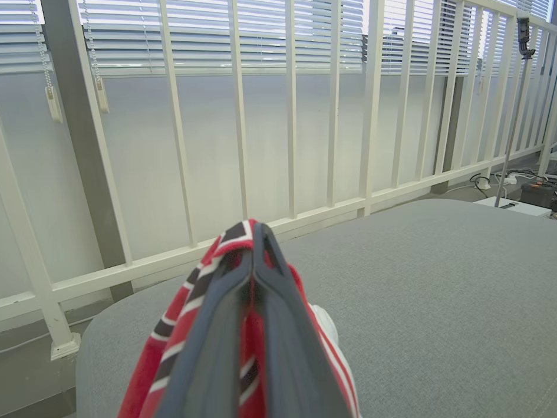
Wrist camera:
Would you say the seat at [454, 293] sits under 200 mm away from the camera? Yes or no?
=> no
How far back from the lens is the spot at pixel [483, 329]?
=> 360 mm
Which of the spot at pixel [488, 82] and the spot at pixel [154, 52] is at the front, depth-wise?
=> the spot at pixel [154, 52]
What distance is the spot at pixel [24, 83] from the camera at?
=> 658 mm
